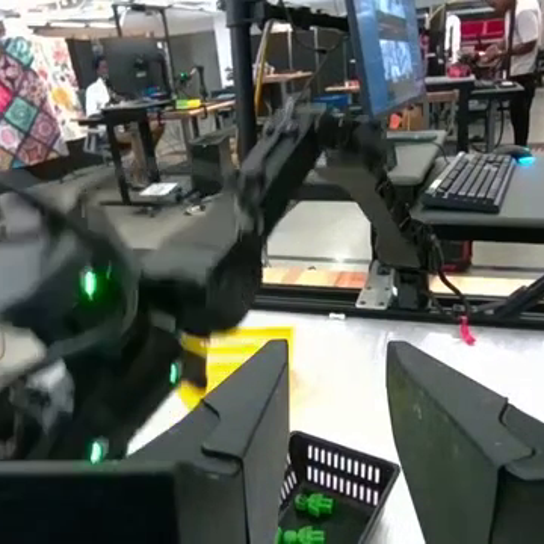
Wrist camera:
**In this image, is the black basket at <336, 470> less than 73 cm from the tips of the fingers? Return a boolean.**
True

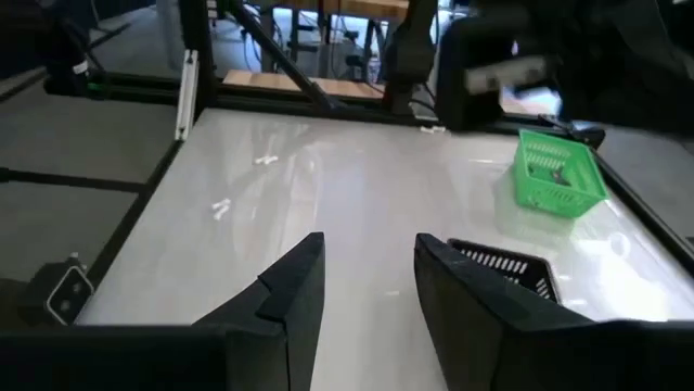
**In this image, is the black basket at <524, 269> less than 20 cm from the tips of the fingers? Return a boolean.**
False

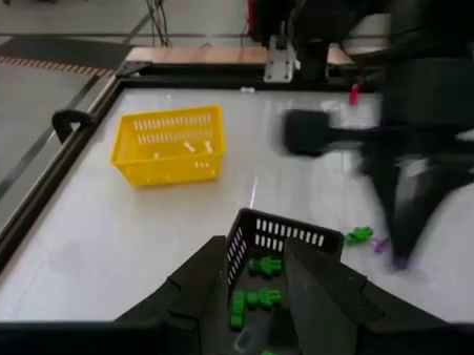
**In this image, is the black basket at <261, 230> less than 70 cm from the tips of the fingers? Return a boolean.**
True

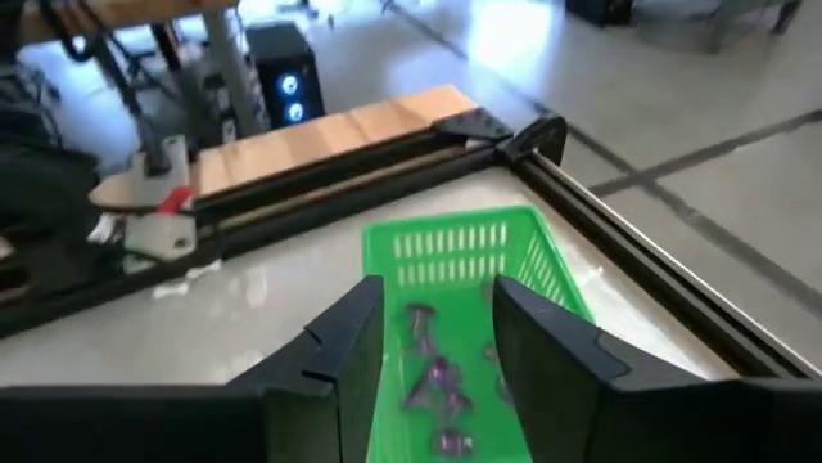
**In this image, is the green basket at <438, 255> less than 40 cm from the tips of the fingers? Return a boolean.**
True

